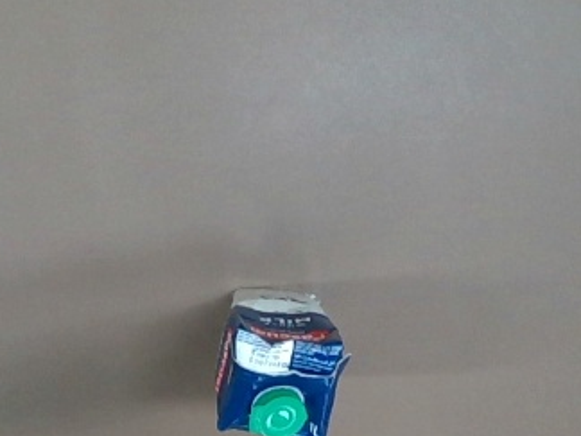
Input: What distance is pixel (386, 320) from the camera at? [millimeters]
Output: 617 mm
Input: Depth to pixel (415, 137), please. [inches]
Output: 23.7 in
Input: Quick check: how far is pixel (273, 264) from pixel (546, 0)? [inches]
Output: 12.6 in
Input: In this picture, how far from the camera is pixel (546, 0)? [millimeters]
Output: 594 mm
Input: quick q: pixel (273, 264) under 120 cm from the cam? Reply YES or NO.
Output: YES
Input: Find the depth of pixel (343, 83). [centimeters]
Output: 59.5 cm
